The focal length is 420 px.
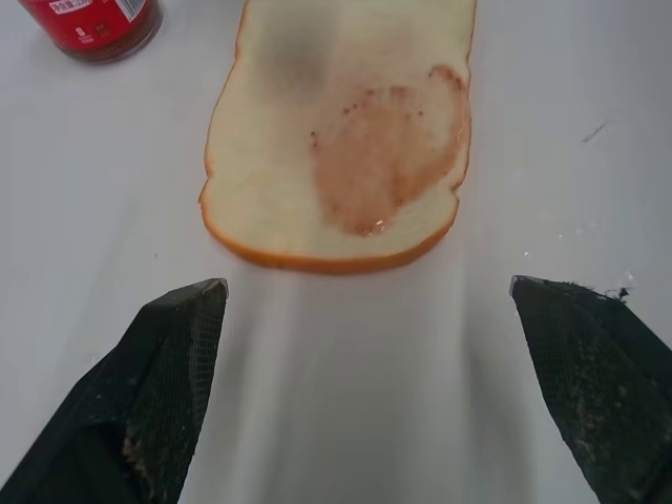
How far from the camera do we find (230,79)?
0.584ft

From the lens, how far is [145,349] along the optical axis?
6.6 centimetres

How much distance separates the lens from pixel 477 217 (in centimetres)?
15.2

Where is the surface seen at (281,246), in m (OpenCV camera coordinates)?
(-0.019, -0.003, 0.147)

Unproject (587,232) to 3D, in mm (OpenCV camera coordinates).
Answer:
(88, -8, 144)

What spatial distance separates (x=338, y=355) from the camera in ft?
0.460

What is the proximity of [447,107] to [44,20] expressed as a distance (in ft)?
0.611

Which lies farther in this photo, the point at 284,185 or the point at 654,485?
the point at 284,185

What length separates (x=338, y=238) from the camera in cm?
14.5

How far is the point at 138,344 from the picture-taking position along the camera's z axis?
0.067m

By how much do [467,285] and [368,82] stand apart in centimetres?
8.9

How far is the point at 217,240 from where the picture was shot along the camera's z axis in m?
0.164

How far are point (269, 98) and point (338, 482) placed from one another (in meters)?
0.144

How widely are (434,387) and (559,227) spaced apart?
0.072 m

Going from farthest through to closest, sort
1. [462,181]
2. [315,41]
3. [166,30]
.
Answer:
[166,30], [315,41], [462,181]

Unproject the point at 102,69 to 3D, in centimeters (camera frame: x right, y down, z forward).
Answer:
(-12.0, -9.6, 21.2)

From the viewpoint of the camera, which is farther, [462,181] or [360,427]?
[462,181]

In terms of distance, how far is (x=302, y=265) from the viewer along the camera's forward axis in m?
0.148

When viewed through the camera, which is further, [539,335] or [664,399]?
[539,335]

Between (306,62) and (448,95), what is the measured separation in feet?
0.201

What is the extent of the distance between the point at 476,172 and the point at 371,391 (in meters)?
0.090

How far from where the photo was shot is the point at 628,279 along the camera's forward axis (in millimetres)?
136

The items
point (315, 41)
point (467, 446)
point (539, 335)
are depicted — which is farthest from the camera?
point (315, 41)
